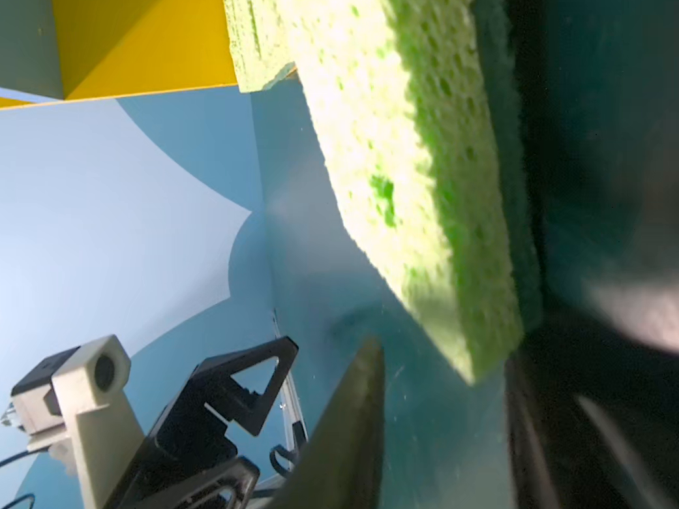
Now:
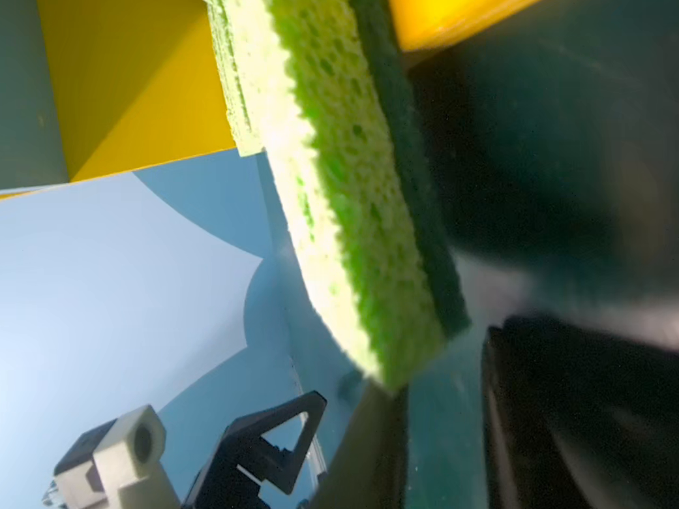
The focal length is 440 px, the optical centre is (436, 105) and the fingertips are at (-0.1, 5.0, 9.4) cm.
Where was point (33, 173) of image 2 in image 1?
[29, 82]
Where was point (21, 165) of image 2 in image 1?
[17, 71]
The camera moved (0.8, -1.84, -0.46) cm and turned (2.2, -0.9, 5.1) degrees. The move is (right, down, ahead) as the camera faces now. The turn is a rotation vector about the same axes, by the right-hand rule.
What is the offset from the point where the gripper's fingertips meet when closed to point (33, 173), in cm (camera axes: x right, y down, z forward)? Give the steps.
Same point in image 1: (29, 82)
Lens distortion: small, but non-square pixels can throw off triangulation
Depth: about 23.1 cm
Right of the camera: about -21.3 cm
Down from the camera: about 3.4 cm
From the fingertips = (right, down, depth) - fingertips = (-21.3, 3.4, 23.1) - (-0.1, 5.0, 9.4) = (-21.2, -1.6, 13.7) cm
Between the fingers? no
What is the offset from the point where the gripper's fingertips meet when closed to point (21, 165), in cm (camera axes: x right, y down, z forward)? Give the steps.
Same point in image 1: (17, 71)
Lens distortion: small, but non-square pixels can throw off triangulation
Depth: about 22.0 cm
Right of the camera: about -20.9 cm
Down from the camera: about 2.8 cm
From the fingertips = (right, down, depth) - fingertips = (-20.9, 2.8, 22.0) - (-0.1, 5.0, 9.4) = (-20.8, -2.2, 12.6) cm
Between the fingers? no
